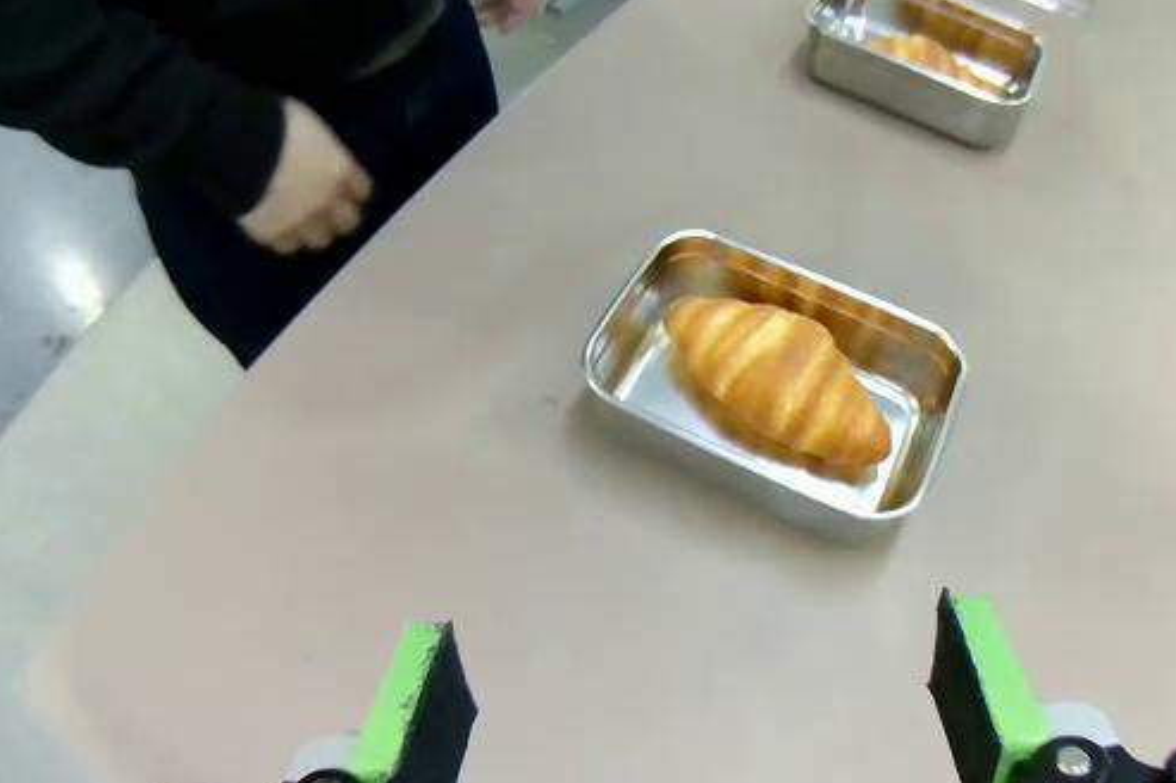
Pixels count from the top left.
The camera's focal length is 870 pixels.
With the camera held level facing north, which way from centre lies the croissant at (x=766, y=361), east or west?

east

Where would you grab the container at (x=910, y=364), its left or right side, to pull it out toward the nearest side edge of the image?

right

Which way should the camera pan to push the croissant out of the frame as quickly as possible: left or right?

left

